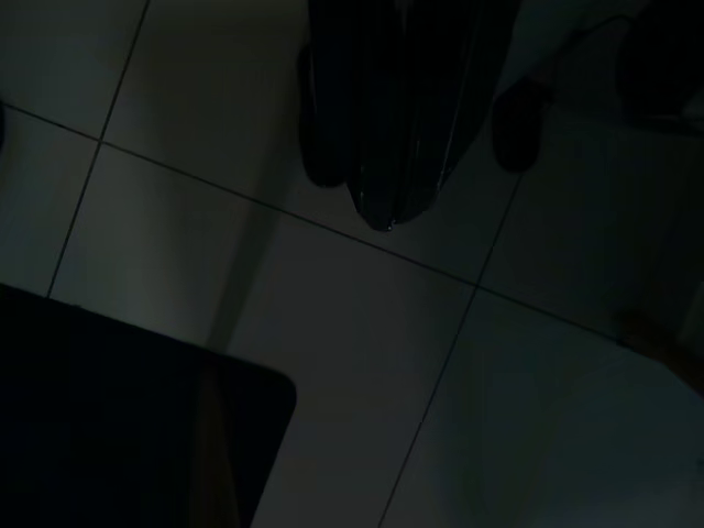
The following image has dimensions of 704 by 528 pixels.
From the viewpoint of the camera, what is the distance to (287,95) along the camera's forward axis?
595 millimetres

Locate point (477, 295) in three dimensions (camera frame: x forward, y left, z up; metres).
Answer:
(0.664, -0.197, -0.038)

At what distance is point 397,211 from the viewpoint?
3.58 inches

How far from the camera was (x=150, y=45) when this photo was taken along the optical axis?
571 millimetres

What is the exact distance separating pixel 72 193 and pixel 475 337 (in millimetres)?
616

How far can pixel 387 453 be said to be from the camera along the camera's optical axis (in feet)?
2.29

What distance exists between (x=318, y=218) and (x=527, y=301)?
347 millimetres

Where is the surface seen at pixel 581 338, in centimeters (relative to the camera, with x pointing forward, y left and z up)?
(69.4, -37.3, -10.9)

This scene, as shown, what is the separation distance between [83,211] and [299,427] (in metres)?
0.44

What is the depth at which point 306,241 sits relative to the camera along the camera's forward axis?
626 millimetres

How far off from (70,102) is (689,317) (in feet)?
2.93

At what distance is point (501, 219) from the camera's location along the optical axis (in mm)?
647

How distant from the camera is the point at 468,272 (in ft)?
2.16

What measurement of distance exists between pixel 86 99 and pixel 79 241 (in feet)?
0.62

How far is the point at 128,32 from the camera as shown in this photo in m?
0.57

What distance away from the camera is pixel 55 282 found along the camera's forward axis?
603mm

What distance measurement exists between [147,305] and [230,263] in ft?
0.43

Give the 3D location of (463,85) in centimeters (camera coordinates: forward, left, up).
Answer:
(6.8, -1.8, 2.9)
